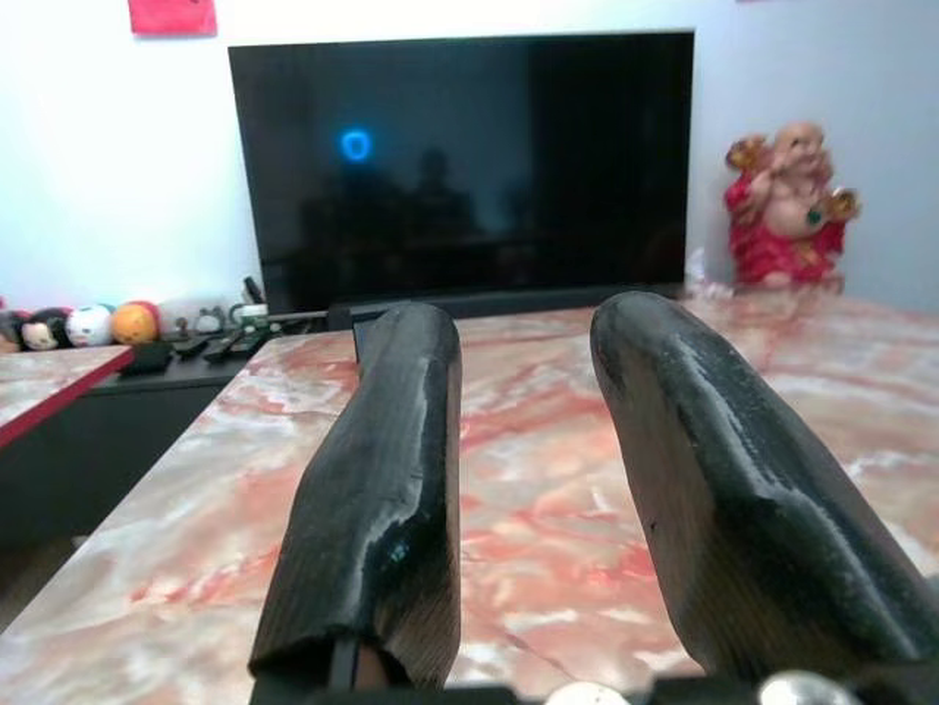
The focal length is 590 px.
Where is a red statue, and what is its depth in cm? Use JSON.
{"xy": [793, 206], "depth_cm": 142.6}
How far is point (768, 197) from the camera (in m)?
1.429
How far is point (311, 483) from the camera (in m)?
0.064
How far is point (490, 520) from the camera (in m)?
0.376
